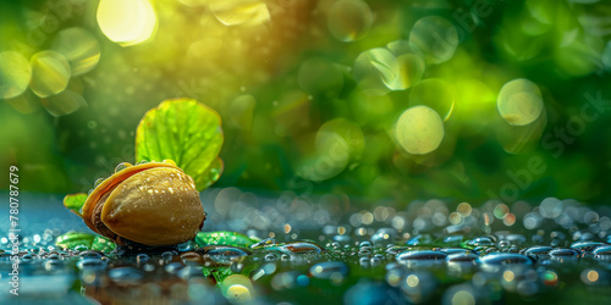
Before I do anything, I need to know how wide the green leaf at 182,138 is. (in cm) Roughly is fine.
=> About 1 centimetre
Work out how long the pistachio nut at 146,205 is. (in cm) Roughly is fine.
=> About 2 centimetres
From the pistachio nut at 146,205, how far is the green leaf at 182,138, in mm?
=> About 21 millimetres
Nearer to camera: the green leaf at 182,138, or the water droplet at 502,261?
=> The water droplet
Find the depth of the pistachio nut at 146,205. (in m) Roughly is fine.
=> About 0.12 metres
